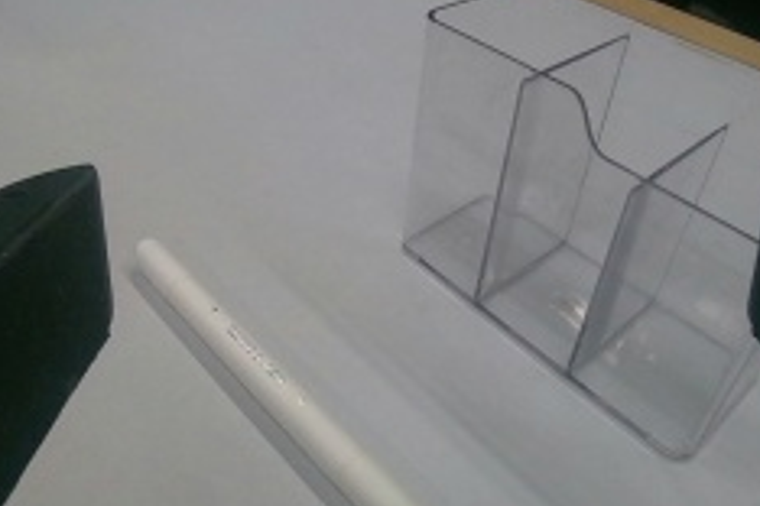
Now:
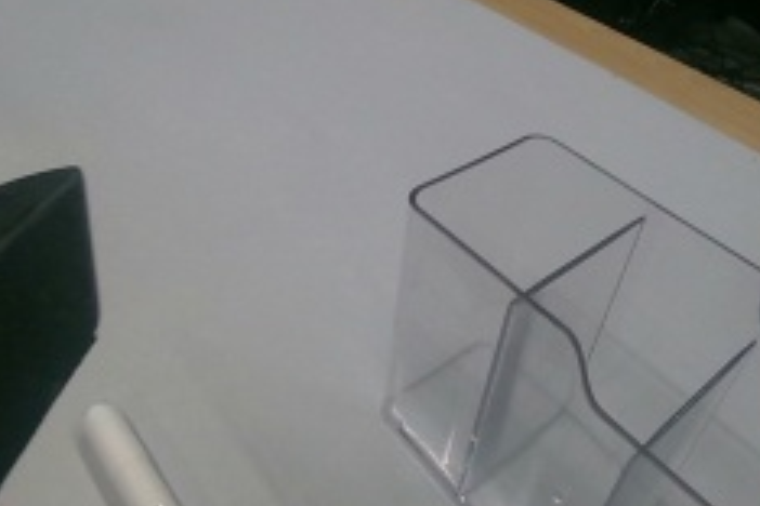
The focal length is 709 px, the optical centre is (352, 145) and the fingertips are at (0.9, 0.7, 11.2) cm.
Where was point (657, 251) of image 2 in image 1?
[643, 59]
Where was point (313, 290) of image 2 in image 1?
[330, 164]
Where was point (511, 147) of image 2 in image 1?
out of view
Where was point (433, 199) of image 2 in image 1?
[449, 16]
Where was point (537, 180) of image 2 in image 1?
[536, 8]
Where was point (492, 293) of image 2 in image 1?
[505, 77]
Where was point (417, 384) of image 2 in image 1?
[431, 228]
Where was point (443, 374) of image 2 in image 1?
[454, 220]
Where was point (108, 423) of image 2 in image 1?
[157, 251]
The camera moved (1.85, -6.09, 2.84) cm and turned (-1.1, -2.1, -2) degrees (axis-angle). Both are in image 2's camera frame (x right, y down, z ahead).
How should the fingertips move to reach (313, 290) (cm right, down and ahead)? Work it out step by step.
Same point in image 1: (330, 164)
Lens distortion: small
Without the rotation = (330, 164) rotated by (1.1, 2.1, 2) degrees = (356, 150)
Shift in y = 150 - 290 = -140 px
Pixels from centre = 150 - 145 = 5 px
Depth = (focal length · move down - pixels from centre · move ahead) / shift = (709 · (-6.09) - 5 · 2.84) / (-140) = (-4317.81 - 14.2) / (-140) = -4332.01 / (-140) = 30.9 cm
Right of the camera = (x - centre x) · depth / focal length = (313 - 352) · 30.9 / 709 = -1.7 cm
Down from the camera = (y - centre y) · depth / focal length = (290 - 145) · 30.9 / 709 = 6.3 cm
From the fingertips = (right, down, depth) - fingertips = (-1.7, 6.3, 30.9) - (0.9, 0.7, 11.2) = (-2.6, 5.6, 19.7) cm
Between the fingers? no
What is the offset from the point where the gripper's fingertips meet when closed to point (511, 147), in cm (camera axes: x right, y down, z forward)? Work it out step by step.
Same point in image 1: out of view, so can't triangulate
Depth by eye ≈ 22.6 cm
Right of the camera = (x - centre x) · depth / focal length = (511 - 352) · 22.6 / 709 = 5.1 cm
Down from the camera = (y - centre y) · depth / focal length = (147 - 145) · 22.6 / 709 = 0.1 cm
From the fingertips = (right, down, depth) - fingertips = (5.1, 0.1, 22.6) - (0.9, 0.7, 11.2) = (4.2, -0.6, 11.4) cm
Between the fingers? no
